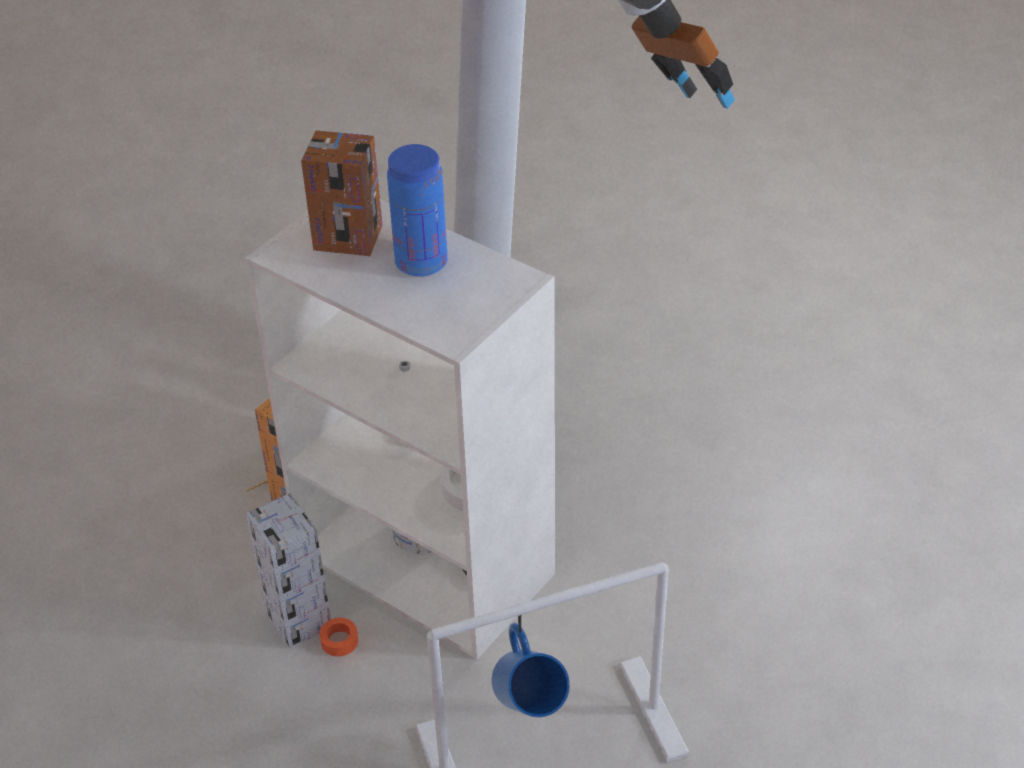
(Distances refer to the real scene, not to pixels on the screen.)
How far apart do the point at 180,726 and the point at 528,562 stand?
0.51 m

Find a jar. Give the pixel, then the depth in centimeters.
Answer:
(417, 210), 181.1 centimeters

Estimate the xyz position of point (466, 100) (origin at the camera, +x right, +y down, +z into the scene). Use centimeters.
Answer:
(-5.9, -36.6, 206.2)

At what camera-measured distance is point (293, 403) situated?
2115 millimetres

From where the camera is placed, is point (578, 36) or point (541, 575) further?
point (578, 36)

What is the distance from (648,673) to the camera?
6.941ft

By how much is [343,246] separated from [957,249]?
4.233ft

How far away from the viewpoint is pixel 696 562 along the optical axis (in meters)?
2.27

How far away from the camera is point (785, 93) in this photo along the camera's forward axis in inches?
122.68

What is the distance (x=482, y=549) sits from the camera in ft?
6.64

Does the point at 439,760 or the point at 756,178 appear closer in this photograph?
the point at 439,760

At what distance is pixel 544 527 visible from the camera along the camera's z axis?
2.16m

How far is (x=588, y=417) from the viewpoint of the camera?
8.138ft

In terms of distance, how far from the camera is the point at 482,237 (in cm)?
218.4

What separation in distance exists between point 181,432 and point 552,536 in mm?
647

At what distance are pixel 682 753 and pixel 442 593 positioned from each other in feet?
1.35

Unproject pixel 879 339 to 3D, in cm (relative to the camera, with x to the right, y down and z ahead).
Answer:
(59.7, -7.2, 259.7)

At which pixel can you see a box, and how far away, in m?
(342, 192), 1.854 m

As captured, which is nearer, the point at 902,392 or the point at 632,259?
the point at 902,392
